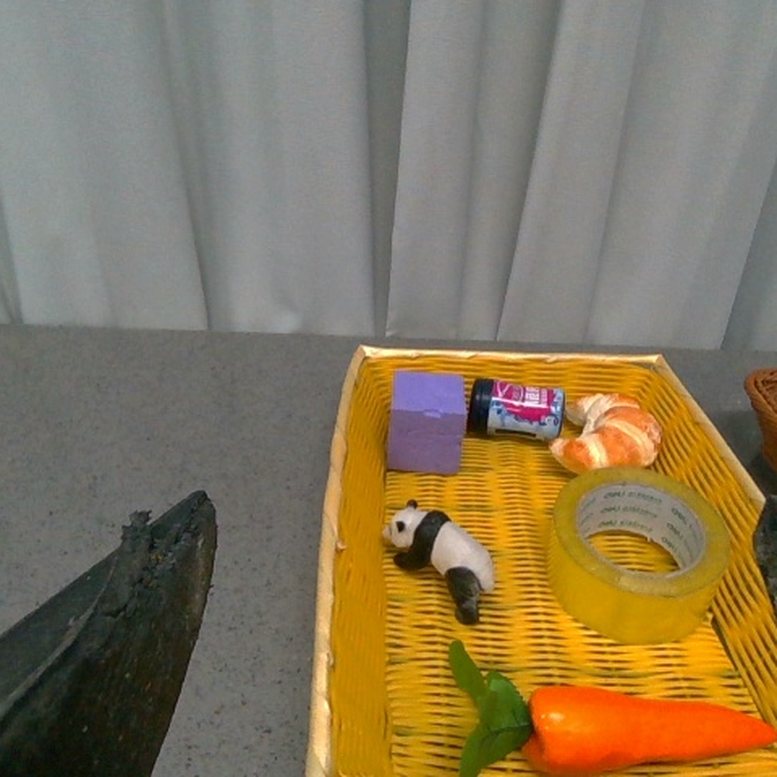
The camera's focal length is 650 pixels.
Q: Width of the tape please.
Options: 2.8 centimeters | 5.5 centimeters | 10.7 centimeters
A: 10.7 centimeters
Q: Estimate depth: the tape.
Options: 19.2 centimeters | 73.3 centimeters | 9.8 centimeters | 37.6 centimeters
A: 37.6 centimeters
